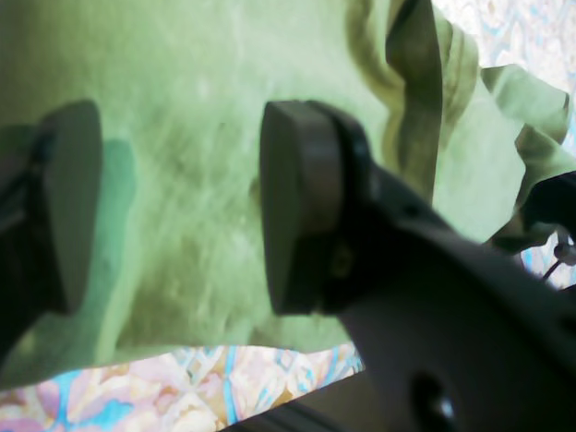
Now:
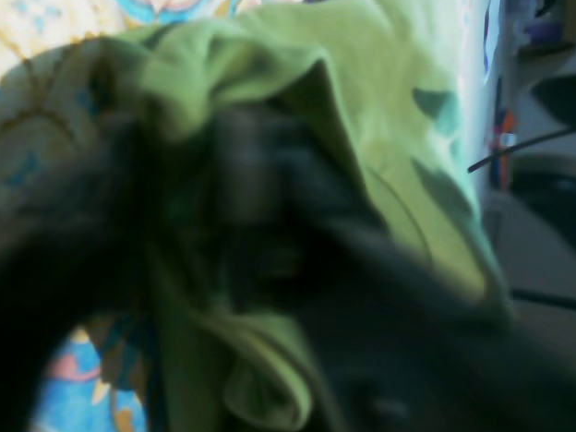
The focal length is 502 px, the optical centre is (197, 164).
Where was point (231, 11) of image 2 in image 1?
out of view
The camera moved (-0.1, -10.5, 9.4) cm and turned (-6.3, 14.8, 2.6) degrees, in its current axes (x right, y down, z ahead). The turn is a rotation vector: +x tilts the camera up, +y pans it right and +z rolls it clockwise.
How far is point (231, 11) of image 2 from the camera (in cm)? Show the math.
Match in image 1: out of view, so can't triangulate
Depth ≈ 18.8 cm
